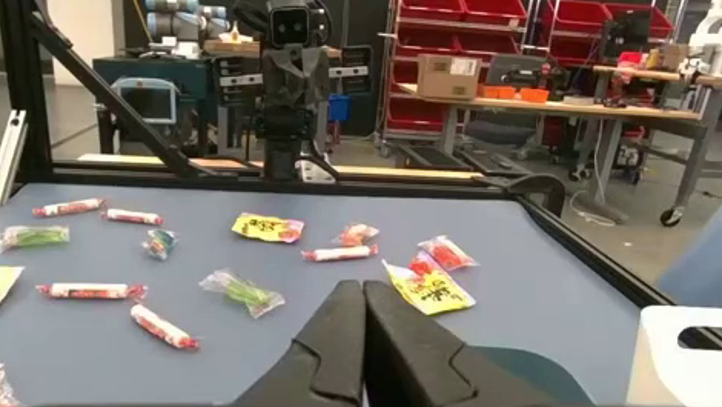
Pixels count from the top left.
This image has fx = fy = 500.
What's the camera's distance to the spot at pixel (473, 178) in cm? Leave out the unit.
85.8
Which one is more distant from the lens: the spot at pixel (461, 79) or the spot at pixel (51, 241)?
spot at pixel (461, 79)
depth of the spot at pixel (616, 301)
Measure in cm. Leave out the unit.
51.7
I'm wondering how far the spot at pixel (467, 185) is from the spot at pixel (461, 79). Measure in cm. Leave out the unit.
222.8
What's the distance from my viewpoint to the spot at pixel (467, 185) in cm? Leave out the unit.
83.1
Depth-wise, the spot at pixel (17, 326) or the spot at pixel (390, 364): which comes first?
spot at pixel (390, 364)
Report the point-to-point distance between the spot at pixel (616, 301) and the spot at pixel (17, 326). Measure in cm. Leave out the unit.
54.7
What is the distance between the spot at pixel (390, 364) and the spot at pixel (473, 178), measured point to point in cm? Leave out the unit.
80.4
